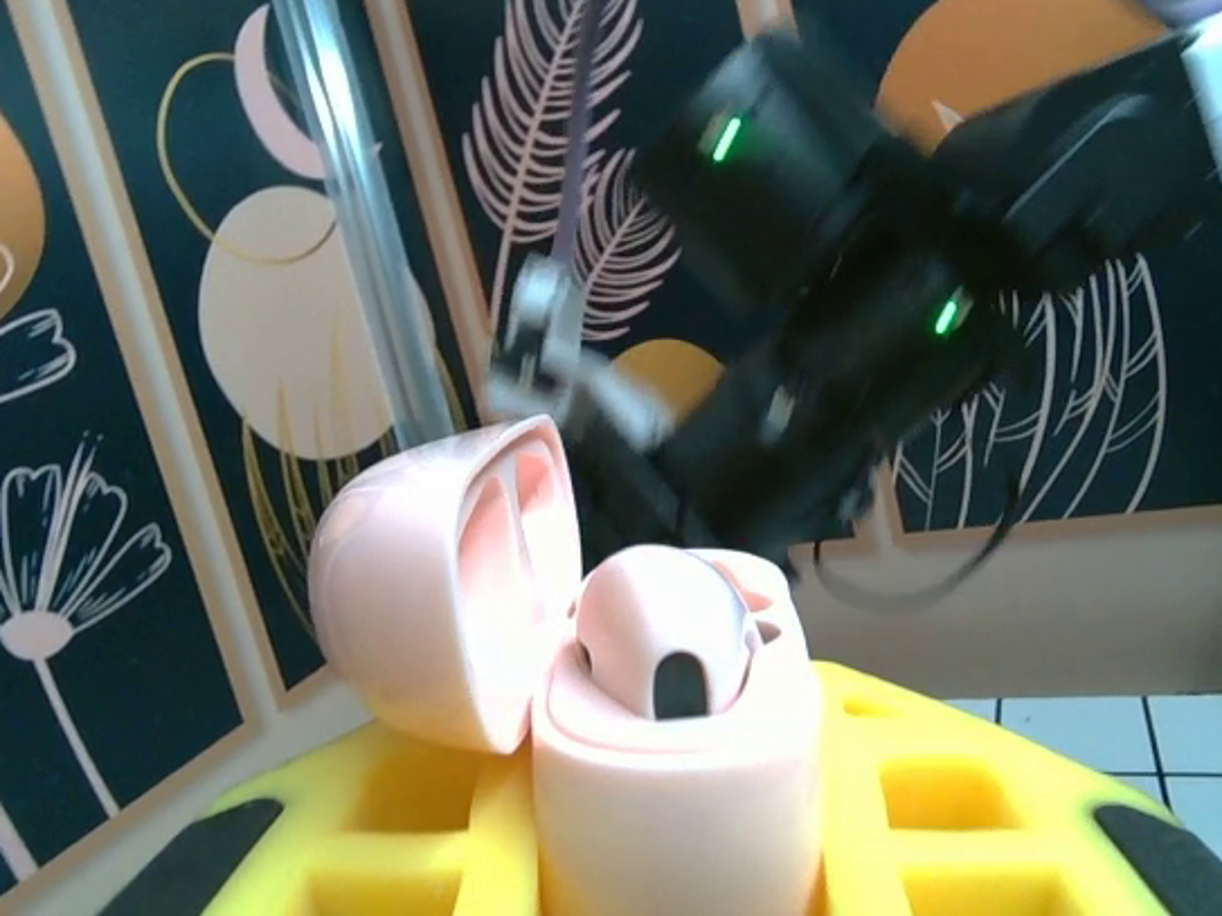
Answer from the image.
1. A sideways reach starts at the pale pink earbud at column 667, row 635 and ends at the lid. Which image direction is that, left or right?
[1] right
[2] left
2
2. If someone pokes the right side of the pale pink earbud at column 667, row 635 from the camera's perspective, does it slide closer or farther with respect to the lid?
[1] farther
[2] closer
2
